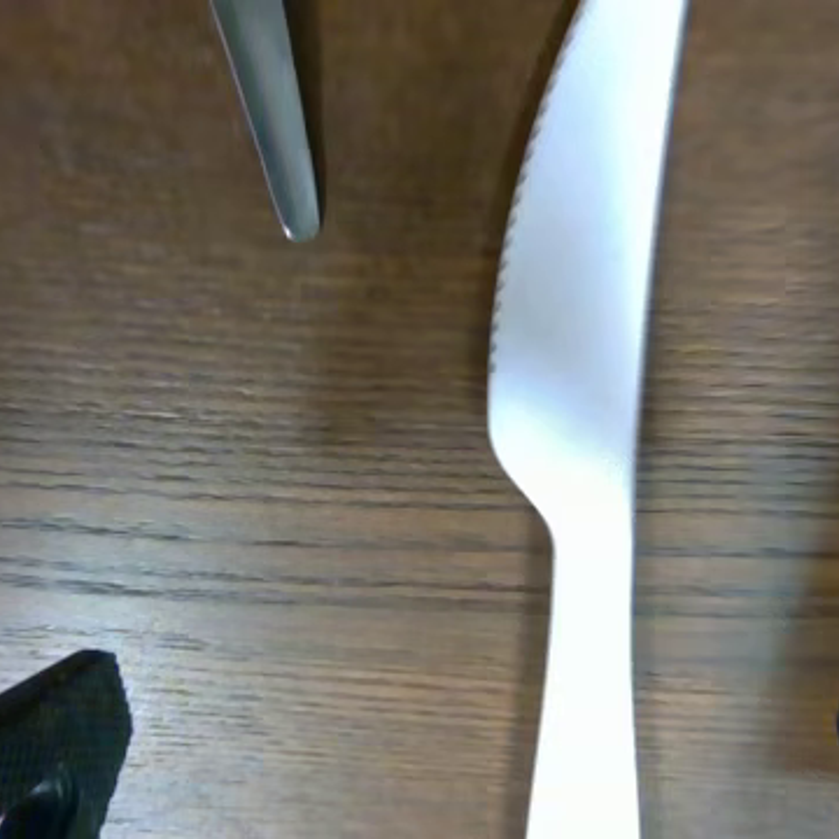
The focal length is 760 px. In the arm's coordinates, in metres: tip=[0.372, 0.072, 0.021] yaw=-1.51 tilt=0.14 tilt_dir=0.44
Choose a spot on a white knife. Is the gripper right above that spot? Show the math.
White knife: at (583, 222)
Going straight down, the gripper lands at: (494, 556)
Gap right in the image: about 0.012 m
Gap up in the image: about 0.054 m
Image right, in the arm's axes = (cos(yaw), sin(yaw)) = (cos(-1.51), sin(-1.51)) = (0.061, -0.998)
Image up, in the arm's axes = (-sin(yaw), cos(yaw)) = (0.998, 0.061)
Move = gap right * image right + gap up * image up = 0.012 * (0.061, -0.998) + 0.054 * (0.998, 0.061) = (0.055, -0.009) m
Target = tip + move = (0.372, 0.072) + (0.055, -0.009) = (0.427, 0.063) m
Length of the move = sqrt(0.055^2 + (-0.009)^2) = 0.056 m
Lined up (within 0.02 m)? 0.056 >= 0.02, so no
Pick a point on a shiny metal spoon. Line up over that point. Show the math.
Shiny metal spoon: at (245, 38)
Going straight down, the gripper lands at: (494, 556)
Gap right in the image: about -0.034 m
Gap up in the image: about 0.078 m
Image right, in the arm's axes = (cos(yaw), sin(yaw)) = (cos(-1.51), sin(-1.51)) = (0.061, -0.998)
Image up, in the arm's axes = (-sin(yaw), cos(yaw)) = (0.998, 0.061)
Move = gap right * image right + gap up * image up = -0.034 * (0.061, -0.998) + 0.078 * (0.998, 0.061) = (0.076, 0.039) m
Target = tip + move = (0.372, 0.072) + (0.076, 0.039) = (0.448, 0.111) m
Length of the move = sqrt(0.076^2 + 0.039^2) = 0.085 m
Already lined up (within 0.02 m)? 0.085 >= 0.02, so no
